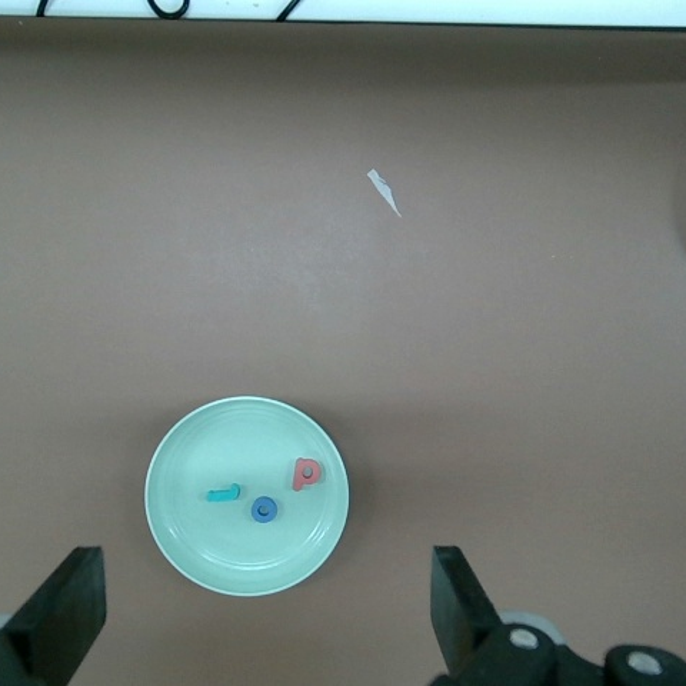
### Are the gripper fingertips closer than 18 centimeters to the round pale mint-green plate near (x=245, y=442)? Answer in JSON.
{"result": false}

